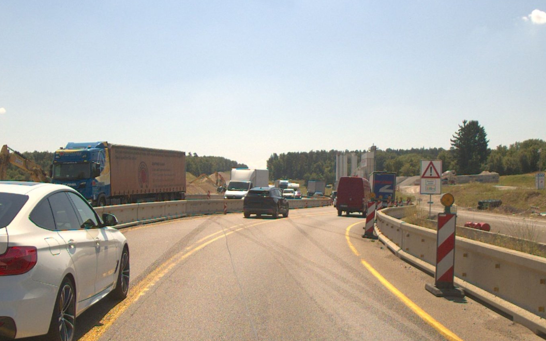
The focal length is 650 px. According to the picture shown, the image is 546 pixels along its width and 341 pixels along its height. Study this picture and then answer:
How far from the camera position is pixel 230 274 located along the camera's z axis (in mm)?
11441

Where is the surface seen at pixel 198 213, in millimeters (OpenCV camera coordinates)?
(-4010, 2206, 34578)

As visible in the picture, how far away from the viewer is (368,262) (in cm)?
1438

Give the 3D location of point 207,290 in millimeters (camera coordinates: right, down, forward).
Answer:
(-983, 1716, 9694)

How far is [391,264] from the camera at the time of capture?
45.6ft

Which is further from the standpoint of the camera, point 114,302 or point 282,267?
point 282,267

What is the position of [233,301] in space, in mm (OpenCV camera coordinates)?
(-538, 1713, 8890)

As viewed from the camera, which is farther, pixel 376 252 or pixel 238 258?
pixel 376 252

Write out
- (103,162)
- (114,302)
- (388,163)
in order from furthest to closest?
(388,163) > (103,162) > (114,302)

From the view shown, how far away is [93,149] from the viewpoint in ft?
118

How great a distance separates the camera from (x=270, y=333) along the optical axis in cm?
695

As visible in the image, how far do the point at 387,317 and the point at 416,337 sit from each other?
126 centimetres

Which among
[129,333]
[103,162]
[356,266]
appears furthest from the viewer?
[103,162]

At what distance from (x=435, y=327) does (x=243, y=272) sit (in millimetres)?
4888

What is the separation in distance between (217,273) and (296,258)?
3.15 meters

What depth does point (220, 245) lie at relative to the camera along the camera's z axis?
17315 mm

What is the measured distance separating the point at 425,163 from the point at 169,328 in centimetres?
3465

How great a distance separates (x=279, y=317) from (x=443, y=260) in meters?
3.60

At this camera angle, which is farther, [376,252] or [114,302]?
[376,252]

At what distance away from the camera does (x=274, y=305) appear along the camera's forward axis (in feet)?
28.3

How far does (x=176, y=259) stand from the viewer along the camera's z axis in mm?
13758

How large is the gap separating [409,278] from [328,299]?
2.93 metres

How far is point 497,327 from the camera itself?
7649 millimetres
